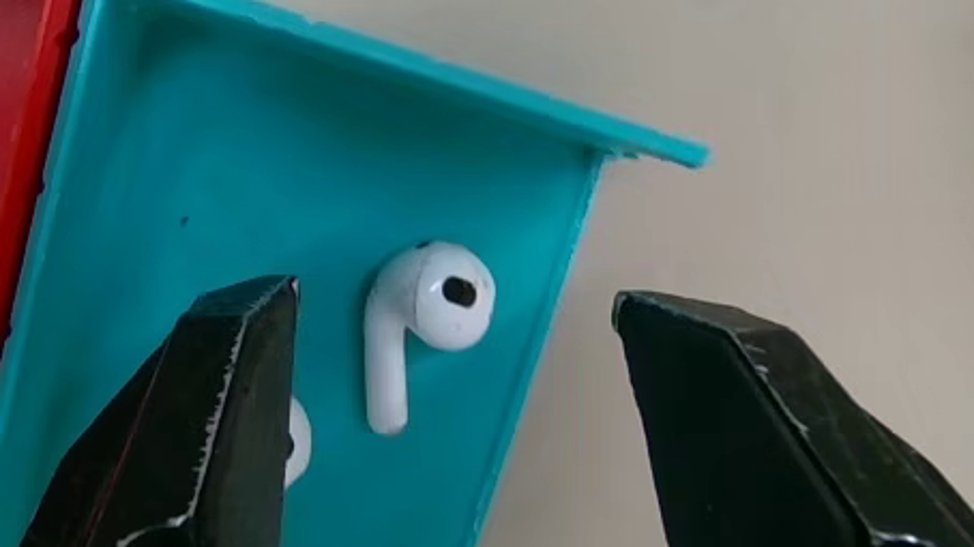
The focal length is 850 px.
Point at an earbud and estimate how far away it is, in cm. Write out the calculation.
Location: (434, 292)
Endpoints: (366, 380), (473, 255)
Span in the image = √((473 − 366)² + (380 − 255)²) = 165 px
Actual span ≈ 2.5 cm
Depth = focal length × actual span / span in the image = 850 × 2.5 / 165 = 12.9 cm
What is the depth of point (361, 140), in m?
0.123
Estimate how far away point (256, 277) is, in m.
0.126
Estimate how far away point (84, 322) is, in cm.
12.0
